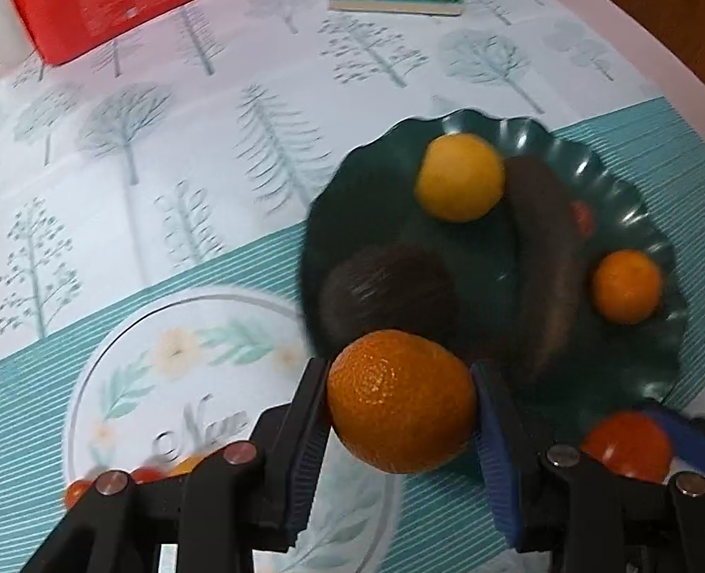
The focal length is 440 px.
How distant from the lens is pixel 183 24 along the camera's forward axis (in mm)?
379

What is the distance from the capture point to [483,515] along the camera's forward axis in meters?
0.203

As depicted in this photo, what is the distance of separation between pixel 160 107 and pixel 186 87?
30mm

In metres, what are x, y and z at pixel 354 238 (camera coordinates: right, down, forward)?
(0.001, -0.028, 0.253)

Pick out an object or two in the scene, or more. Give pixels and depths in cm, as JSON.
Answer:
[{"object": "round printed mat", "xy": [199, 349], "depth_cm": 24.3}, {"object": "long dark fruit", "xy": [547, 271], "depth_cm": 21.1}, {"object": "dark avocado", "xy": [391, 289], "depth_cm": 19.5}, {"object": "small orange", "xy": [627, 278], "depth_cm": 21.5}, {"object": "dark green plate", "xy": [647, 349], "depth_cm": 21.9}, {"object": "worktop", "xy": [184, 122], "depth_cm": 31.5}]

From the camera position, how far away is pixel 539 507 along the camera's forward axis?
68 mm

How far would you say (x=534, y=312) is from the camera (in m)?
0.212

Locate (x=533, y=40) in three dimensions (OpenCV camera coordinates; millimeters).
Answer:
(178, -247, 363)

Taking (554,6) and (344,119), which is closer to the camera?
(344,119)

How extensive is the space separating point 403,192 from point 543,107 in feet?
0.541

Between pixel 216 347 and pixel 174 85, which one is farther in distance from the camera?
pixel 174 85

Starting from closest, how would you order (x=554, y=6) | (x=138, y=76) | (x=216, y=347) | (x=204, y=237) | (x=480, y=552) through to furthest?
1. (x=480, y=552)
2. (x=216, y=347)
3. (x=204, y=237)
4. (x=138, y=76)
5. (x=554, y=6)

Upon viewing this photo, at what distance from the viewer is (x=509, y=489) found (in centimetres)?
7.3

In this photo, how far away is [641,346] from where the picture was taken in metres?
0.222

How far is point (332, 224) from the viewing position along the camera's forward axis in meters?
0.250

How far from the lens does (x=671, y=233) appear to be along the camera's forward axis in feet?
0.888

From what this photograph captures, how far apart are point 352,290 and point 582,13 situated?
47.1 cm

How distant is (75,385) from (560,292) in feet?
0.945
